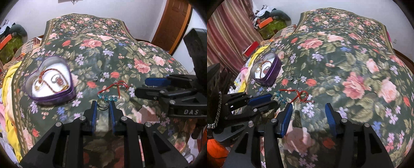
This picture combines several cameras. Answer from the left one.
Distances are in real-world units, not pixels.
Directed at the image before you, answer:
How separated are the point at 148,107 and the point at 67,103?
0.157 meters

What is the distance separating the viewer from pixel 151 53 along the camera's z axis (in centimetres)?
22.9

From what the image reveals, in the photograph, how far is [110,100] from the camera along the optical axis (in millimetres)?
140

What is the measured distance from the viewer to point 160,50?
229mm

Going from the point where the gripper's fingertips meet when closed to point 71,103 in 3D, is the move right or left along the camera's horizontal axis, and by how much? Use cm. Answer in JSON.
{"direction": "left", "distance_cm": 5.6}

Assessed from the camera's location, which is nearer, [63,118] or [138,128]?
[138,128]

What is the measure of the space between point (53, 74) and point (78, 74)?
0.054m

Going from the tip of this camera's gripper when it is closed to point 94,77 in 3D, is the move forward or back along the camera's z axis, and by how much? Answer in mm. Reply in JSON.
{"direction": "forward", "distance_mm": 35}

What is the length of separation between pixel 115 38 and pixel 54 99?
0.272m

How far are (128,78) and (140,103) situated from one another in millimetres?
66

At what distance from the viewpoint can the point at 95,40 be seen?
0.709 feet

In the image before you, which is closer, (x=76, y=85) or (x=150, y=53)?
(x=76, y=85)

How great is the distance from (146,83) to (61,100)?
164mm

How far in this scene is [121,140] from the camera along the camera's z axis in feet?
0.321

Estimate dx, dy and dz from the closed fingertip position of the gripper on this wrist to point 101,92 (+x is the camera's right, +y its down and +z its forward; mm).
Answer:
(-4, -18, 16)

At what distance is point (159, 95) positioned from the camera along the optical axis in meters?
0.089

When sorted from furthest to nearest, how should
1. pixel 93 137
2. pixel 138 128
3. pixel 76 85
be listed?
pixel 76 85
pixel 93 137
pixel 138 128

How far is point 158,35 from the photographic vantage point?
4.517 ft

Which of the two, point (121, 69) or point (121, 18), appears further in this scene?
point (121, 18)

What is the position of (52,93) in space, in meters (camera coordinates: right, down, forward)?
(-0.080, 0.017, 0.105)

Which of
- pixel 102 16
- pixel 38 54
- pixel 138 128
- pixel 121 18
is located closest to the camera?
pixel 138 128

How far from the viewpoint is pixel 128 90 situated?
0.517 feet

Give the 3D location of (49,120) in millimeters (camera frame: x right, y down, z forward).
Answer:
(-88, 60, 97)

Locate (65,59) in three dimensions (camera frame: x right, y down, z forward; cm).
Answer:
(-9.5, -6.0, 17.4)

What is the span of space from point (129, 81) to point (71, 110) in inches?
5.34

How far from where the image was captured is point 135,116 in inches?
4.96

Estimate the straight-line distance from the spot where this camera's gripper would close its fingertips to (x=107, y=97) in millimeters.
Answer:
17
